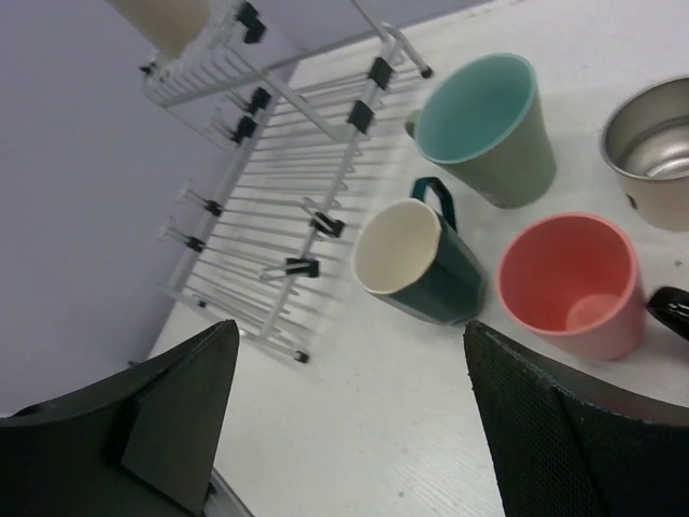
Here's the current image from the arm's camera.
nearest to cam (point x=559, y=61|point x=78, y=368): point x=559, y=61
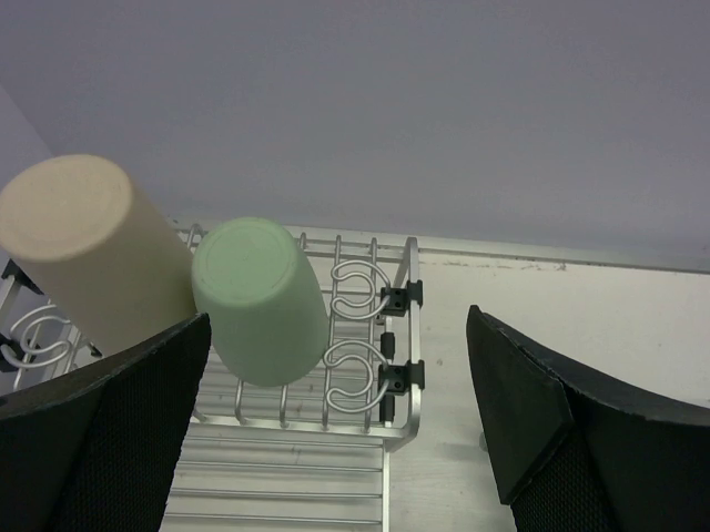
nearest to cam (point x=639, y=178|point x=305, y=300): point x=305, y=300
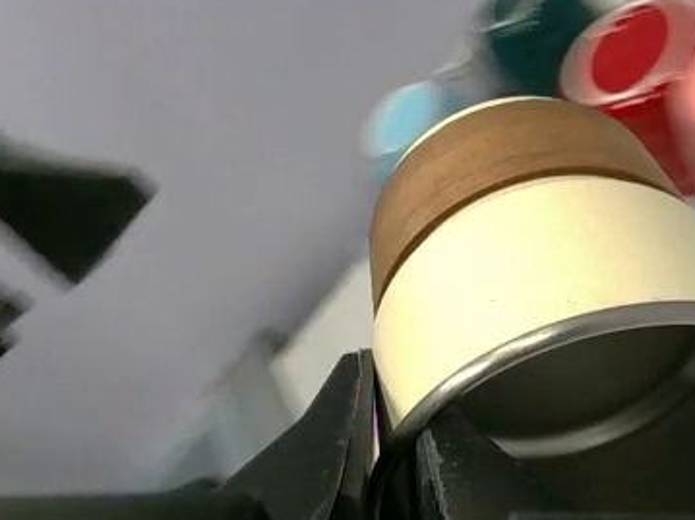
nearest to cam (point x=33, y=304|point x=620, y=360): point x=620, y=360
